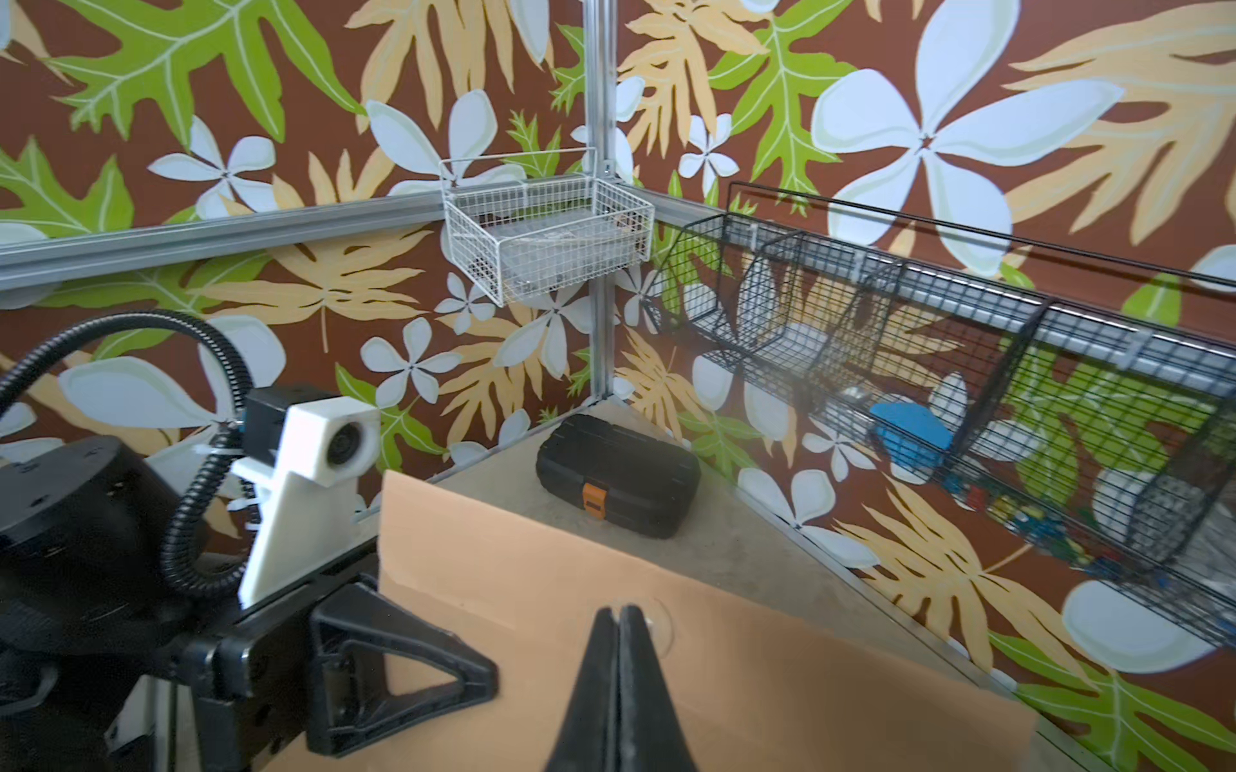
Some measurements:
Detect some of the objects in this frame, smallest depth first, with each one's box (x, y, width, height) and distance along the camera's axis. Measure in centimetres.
white wire basket: [440, 147, 214, 159], 55.7 cm
black plastic case: [536, 414, 164, 124], 65.2 cm

